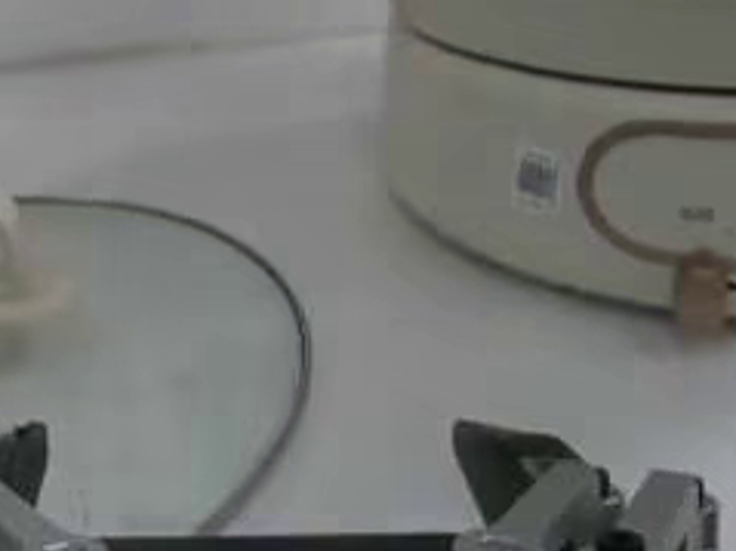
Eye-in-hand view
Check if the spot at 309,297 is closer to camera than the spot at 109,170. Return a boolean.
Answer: true
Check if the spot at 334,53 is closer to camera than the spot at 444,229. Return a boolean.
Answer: false
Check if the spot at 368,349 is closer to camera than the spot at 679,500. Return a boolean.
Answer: false
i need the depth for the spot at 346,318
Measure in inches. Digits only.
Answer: 15.5
